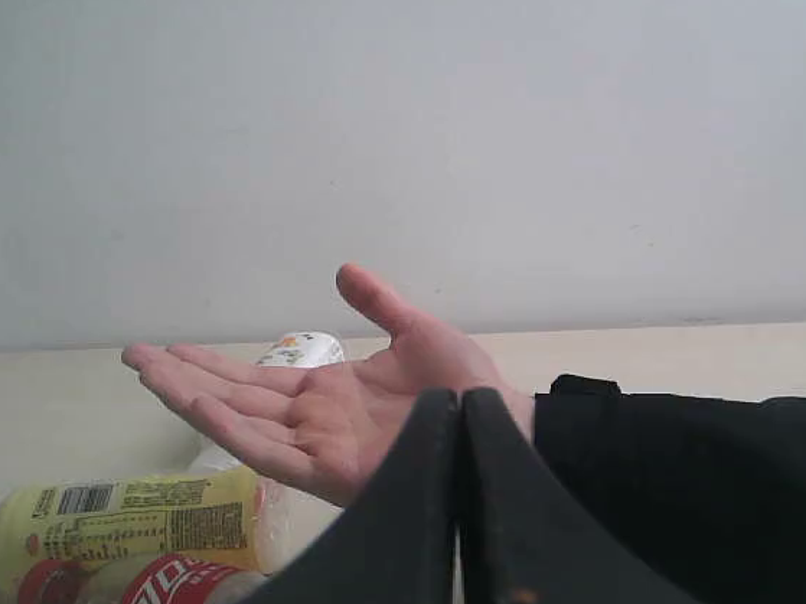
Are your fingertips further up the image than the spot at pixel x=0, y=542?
yes
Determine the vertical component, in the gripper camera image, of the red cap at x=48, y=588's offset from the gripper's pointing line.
23.8 cm down
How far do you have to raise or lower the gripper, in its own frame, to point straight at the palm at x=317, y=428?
9.2 cm down
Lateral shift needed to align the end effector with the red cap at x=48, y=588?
22.0 cm left
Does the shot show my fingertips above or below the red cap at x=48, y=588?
above
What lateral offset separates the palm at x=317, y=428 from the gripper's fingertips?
5.3 cm left
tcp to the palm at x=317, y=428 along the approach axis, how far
13.6 cm
